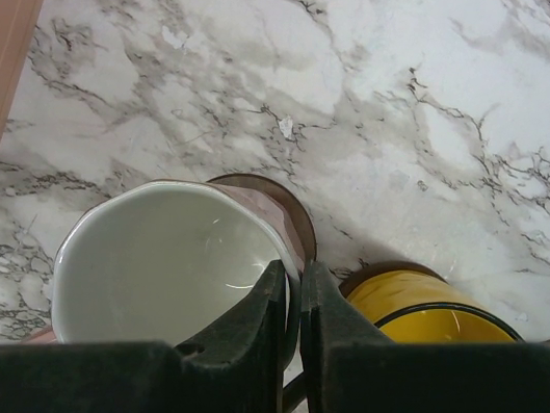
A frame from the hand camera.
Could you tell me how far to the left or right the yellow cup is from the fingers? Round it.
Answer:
Should be 5 cm to the right.
